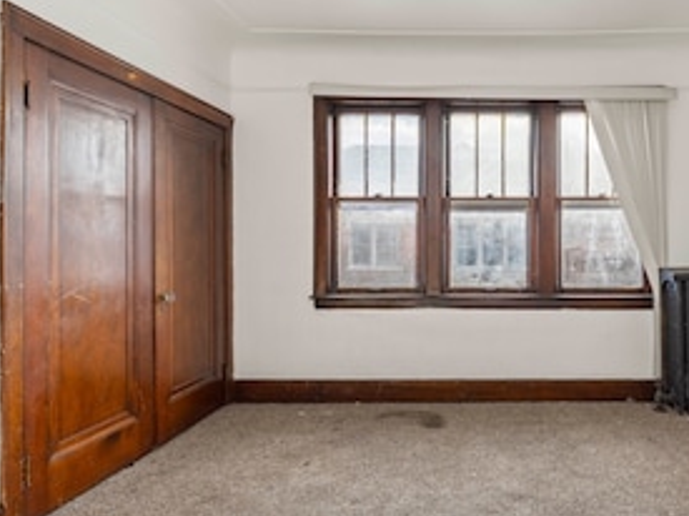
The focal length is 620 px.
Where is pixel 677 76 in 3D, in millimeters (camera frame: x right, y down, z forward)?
(2372, -1303, 3967)

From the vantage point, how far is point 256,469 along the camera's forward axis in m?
3.45

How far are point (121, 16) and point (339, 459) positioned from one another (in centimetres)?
253

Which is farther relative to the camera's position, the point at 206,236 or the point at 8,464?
the point at 206,236

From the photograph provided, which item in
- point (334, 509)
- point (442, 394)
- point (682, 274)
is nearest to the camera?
point (334, 509)

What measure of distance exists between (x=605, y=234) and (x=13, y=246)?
3492 mm

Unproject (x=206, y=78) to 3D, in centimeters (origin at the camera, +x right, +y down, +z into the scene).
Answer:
(-80, -118, 449)

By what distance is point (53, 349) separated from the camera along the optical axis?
3114mm

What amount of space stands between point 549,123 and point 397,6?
1477mm

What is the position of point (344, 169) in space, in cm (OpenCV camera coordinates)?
(7, -66, 484)

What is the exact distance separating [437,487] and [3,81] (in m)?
2.45

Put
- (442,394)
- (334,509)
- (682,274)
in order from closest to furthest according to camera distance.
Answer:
(334,509), (682,274), (442,394)

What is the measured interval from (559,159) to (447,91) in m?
0.96

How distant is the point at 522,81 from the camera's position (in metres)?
4.28

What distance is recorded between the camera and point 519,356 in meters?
4.37

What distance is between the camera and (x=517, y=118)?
4.51m

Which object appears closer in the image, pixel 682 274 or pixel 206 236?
pixel 682 274

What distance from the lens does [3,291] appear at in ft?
9.30

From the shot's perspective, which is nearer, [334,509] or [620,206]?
[334,509]

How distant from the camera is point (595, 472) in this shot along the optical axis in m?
2.93

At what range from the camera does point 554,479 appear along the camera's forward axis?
2.89 m

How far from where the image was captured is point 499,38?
13.4ft

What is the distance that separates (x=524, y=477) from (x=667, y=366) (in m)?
1.52
